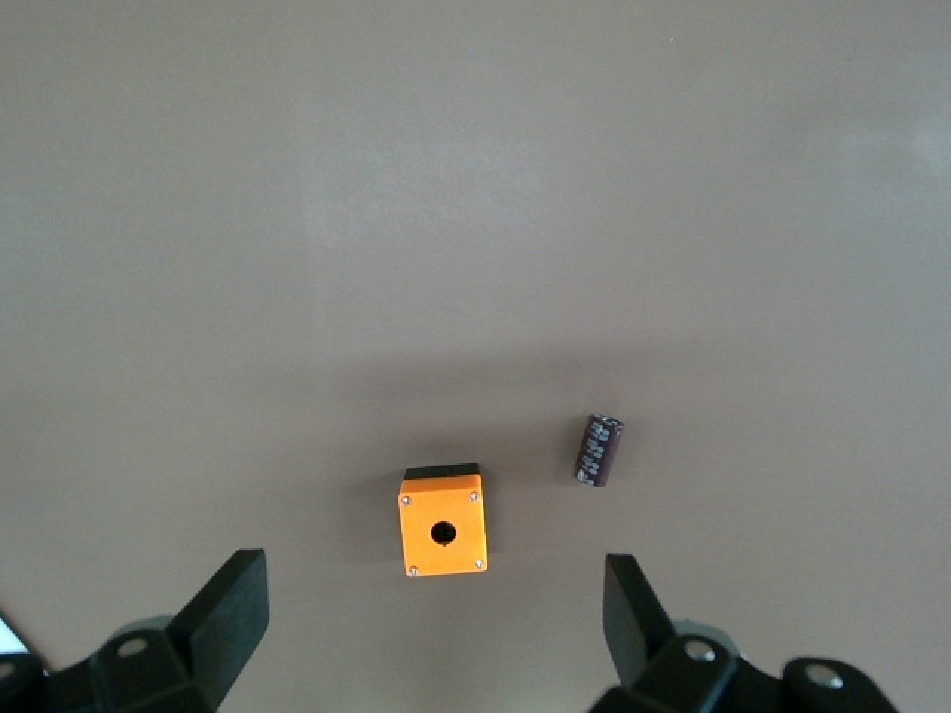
1. Taking error as where the robot ended minus where it should be, in image x increasing rightward: if it should be at the orange cube at (445,525) but ended at the small black ribbed block at (599,449), is the error positive or negative?
positive
2. To shift the view from the small black ribbed block at (599,449) toward the orange cube at (445,525), should the camera pan left or right?
left
